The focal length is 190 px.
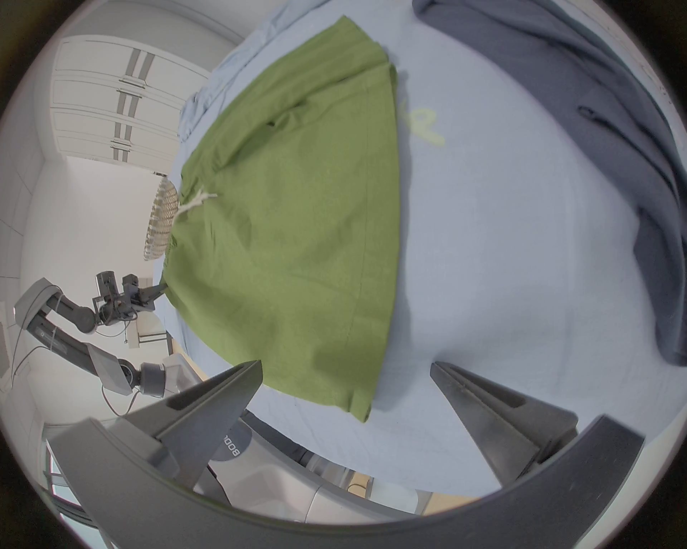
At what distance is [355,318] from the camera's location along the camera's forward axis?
0.103 meters

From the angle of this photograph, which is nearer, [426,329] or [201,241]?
[426,329]

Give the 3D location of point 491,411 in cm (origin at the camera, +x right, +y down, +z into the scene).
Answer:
(5.1, 4.7, 4.4)

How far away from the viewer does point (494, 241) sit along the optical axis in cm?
7.1

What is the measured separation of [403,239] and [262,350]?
12.0cm

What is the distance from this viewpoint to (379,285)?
0.316 ft

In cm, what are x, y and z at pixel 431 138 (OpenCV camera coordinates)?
(5.2, -8.0, 8.7)

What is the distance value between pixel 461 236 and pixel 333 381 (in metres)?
0.104

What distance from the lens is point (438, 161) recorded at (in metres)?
0.086

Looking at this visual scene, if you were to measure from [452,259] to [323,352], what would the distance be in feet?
0.287

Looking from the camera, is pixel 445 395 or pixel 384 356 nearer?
pixel 445 395

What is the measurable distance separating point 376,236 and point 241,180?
0.181m

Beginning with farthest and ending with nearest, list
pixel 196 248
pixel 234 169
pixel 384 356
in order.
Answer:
pixel 196 248, pixel 234 169, pixel 384 356

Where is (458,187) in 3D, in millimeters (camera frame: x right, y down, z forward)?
(60, -45, 81)

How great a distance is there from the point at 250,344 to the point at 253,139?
21.3 centimetres

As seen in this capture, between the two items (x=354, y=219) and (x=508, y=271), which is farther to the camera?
(x=354, y=219)

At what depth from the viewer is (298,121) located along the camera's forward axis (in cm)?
13.9

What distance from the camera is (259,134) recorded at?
16.2 cm

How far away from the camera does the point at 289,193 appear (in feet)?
0.443

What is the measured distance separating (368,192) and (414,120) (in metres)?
0.060

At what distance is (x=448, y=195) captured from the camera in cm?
8.3

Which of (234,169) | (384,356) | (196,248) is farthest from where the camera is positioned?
(196,248)

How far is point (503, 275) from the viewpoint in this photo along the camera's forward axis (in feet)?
0.224
